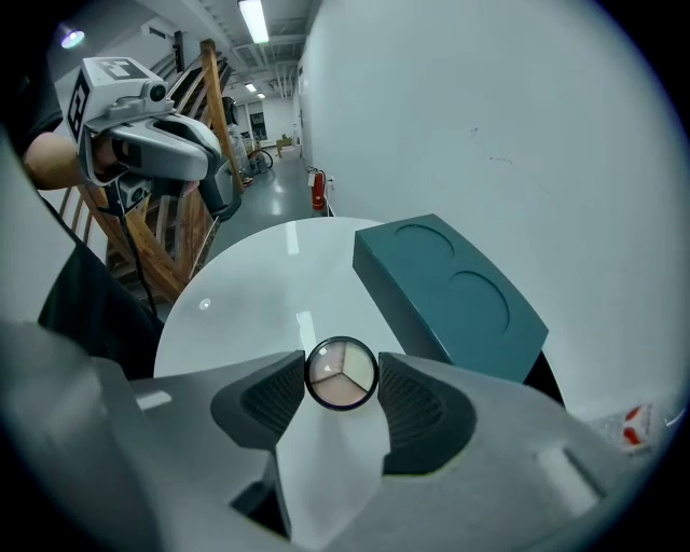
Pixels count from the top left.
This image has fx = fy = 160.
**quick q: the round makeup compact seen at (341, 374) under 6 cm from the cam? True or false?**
False

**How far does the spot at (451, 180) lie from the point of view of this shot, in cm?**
It's 28.9 cm away.

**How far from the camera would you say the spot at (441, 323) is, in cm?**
Depth: 12.7 cm.

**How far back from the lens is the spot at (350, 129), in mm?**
I'd estimate 701 mm.

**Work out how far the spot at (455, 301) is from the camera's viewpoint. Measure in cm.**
Its depth is about 14.1 cm.

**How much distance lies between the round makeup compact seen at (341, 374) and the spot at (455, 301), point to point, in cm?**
Around 12.7 cm.

